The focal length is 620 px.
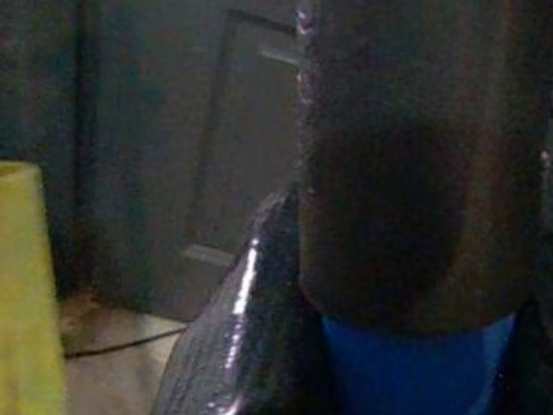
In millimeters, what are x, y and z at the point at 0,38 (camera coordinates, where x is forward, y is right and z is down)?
(614, -266, -165)

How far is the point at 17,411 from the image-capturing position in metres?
0.597

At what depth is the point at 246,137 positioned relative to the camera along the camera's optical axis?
0.692m

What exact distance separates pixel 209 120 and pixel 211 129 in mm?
13

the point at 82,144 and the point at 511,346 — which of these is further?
the point at 82,144

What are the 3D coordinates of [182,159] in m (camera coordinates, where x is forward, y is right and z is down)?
(0.733, -0.109, -0.057)

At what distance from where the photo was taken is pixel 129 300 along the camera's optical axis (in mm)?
945

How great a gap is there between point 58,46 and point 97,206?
0.236 metres

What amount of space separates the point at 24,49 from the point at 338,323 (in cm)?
65.0

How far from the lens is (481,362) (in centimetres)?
6.1

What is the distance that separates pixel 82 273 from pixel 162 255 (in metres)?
0.138

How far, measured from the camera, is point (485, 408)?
0.064m

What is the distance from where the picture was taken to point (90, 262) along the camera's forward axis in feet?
2.948

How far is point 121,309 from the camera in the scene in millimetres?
976

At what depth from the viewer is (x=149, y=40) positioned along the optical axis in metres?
0.621

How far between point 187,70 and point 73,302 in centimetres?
48.7

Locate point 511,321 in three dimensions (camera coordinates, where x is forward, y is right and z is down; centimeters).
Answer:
(6.3, 2.4, 1.2)

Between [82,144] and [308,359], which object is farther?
[82,144]

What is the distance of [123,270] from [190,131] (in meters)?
0.285

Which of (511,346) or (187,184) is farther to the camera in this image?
(187,184)

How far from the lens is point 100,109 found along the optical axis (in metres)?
0.697
